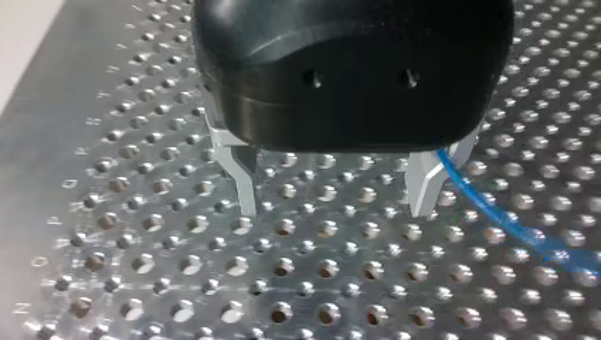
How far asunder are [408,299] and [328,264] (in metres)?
0.04

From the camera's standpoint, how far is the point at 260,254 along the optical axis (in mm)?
195

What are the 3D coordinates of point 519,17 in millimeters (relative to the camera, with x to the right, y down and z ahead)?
(153, -118, 308)

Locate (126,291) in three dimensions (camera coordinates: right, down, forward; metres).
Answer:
(-0.075, 0.045, 0.182)

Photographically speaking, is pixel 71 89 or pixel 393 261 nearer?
pixel 393 261

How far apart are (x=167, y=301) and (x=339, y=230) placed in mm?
82

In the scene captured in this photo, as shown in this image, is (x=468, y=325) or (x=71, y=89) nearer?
(x=468, y=325)

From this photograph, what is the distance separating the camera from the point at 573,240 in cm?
21.0

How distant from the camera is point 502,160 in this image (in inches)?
9.21

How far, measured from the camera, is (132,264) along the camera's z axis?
7.39 inches

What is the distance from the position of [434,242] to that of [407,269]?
2.0 centimetres

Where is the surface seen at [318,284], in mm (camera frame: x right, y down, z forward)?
(6, 44, 189)

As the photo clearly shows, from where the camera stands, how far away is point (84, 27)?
270 mm

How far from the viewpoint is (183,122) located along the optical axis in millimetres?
234

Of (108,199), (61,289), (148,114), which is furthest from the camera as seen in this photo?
(148,114)

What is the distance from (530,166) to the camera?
0.766ft

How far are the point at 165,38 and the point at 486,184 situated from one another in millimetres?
208

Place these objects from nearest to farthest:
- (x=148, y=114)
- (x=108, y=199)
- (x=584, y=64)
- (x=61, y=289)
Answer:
(x=61, y=289) → (x=108, y=199) → (x=148, y=114) → (x=584, y=64)

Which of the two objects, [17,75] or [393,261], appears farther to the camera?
[17,75]

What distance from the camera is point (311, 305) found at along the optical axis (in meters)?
0.18

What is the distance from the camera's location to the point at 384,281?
192 mm

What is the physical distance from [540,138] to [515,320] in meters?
0.11

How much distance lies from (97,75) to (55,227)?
9.8 centimetres
